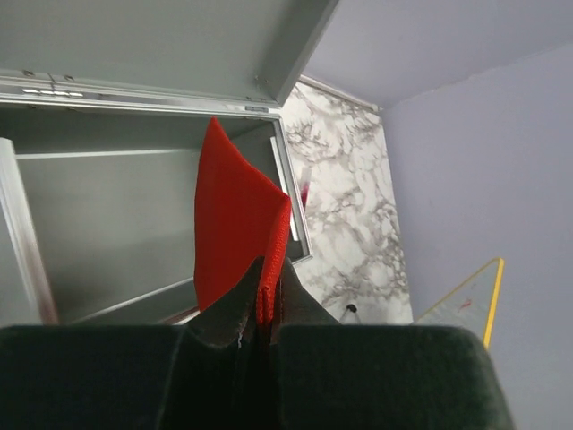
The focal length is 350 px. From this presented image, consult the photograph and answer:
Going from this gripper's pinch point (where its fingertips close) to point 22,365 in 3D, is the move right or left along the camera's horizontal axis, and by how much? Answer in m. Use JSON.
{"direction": "left", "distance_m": 0.017}

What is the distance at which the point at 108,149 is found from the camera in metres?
0.34

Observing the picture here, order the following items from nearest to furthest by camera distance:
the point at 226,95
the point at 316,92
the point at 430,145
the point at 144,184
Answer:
the point at 226,95 < the point at 144,184 < the point at 316,92 < the point at 430,145

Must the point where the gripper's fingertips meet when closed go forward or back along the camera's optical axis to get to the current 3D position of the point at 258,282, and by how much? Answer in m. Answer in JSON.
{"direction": "back", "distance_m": 0.038}

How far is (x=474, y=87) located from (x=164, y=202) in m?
0.73

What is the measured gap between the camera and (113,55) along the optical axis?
249mm

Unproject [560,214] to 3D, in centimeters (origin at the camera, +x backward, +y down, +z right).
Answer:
(-69.4, -1.0, 54.1)

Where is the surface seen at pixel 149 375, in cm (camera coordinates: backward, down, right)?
(-3.1, 1.4, -1.2)

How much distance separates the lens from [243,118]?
13.42 inches

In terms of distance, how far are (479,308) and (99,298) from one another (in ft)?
1.52

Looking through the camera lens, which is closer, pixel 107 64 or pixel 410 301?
pixel 107 64

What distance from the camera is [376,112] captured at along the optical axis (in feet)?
2.83

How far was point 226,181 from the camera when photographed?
0.18 m

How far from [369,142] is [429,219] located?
0.24 m

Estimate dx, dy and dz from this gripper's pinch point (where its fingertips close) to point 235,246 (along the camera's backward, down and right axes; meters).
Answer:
(-0.018, -0.006, -0.019)

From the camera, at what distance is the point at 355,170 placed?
2.412 feet

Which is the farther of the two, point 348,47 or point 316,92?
point 316,92

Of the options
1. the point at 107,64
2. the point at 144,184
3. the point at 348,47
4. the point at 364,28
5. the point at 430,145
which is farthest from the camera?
the point at 430,145

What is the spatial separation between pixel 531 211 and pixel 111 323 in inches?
31.04

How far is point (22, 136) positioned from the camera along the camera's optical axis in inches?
9.69

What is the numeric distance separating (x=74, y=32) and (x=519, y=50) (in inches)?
30.48

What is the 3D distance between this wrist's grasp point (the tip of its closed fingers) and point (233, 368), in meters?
0.10

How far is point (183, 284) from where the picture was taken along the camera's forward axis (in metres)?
0.38

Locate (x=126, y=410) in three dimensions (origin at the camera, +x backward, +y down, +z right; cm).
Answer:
(-2.9, 1.6, -1.3)

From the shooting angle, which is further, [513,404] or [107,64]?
[513,404]

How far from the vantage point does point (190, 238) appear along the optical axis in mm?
401

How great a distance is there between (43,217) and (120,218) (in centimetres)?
6.6
